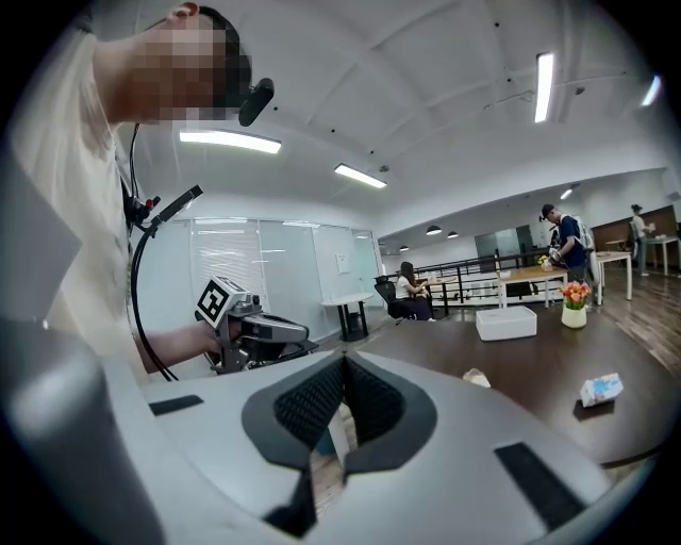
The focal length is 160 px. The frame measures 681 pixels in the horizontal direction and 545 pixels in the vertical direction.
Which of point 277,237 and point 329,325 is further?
point 329,325

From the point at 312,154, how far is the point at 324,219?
1.400 meters

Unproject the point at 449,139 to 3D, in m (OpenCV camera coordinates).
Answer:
(2.283, -2.901, 2.478)

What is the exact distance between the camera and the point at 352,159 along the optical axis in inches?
116.49

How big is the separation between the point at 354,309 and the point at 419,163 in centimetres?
393.4

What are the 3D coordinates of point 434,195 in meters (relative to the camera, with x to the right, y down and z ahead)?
(2.146, -1.870, 3.271)

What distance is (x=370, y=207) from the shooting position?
457.1cm

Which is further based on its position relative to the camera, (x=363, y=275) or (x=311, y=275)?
(x=363, y=275)

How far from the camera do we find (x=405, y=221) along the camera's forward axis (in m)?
3.941

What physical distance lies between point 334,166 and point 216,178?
2350 millimetres

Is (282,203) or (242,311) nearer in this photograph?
(242,311)

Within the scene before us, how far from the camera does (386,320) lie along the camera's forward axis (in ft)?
11.901

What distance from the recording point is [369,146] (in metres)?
2.858

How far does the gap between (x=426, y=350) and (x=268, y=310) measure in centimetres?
257.3

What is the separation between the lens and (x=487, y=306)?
108.83 inches

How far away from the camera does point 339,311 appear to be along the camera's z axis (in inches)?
113.99

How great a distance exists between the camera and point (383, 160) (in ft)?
10.501
